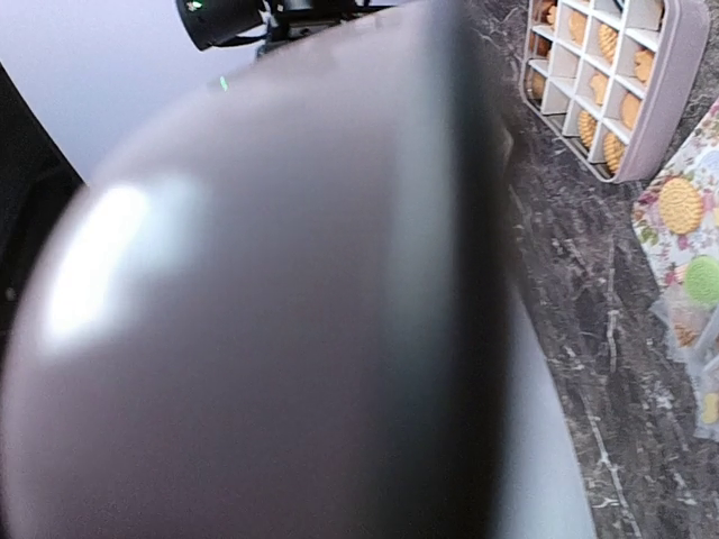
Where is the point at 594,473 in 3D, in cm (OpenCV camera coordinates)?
(35.0, 28.9, 42.1)

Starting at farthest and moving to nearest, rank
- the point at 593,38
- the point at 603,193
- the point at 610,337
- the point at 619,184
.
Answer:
1. the point at 610,337
2. the point at 603,193
3. the point at 619,184
4. the point at 593,38

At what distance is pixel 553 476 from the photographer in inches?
19.42

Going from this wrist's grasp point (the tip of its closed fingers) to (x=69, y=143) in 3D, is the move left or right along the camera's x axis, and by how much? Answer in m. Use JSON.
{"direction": "left", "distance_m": 0.685}

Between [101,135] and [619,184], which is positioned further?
[101,135]

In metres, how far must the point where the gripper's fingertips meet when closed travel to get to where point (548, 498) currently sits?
0.58

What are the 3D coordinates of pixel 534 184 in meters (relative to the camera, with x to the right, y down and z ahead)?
(0.271, -0.127, 0.514)

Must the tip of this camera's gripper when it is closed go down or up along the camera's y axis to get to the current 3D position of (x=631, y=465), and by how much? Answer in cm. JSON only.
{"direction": "down", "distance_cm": 18.1}

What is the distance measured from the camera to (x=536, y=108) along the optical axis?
376 mm

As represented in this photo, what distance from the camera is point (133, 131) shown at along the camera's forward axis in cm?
75.7

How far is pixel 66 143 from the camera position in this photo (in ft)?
2.38

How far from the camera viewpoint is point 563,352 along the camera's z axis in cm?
50.5

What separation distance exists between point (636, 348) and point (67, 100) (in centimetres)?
109.9

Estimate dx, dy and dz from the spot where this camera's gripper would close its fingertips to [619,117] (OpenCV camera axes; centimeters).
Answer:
(23.3, -18.9, 16.9)

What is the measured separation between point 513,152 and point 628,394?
0.39m

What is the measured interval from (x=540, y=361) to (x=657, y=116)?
478mm

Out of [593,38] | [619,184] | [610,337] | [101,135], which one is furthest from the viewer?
[101,135]

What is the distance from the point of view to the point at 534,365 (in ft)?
1.96

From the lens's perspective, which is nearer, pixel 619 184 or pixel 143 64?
pixel 619 184

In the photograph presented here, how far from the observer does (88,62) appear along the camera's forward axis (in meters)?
0.59

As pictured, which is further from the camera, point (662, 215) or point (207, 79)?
point (207, 79)

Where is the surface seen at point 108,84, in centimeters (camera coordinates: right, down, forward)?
(-51.8, -40.0, 64.7)

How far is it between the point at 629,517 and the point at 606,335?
0.812 ft

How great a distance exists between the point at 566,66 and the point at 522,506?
0.60 metres

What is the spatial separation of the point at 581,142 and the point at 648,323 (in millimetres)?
200

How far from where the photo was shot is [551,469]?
500 mm

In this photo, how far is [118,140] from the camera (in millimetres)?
766
